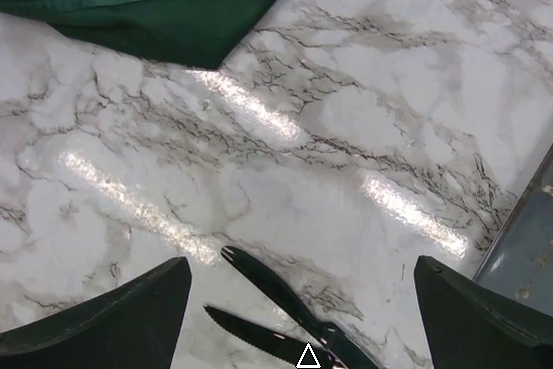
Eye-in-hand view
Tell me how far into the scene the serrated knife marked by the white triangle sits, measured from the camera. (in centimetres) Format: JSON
{"estimate_cm": 31.4}
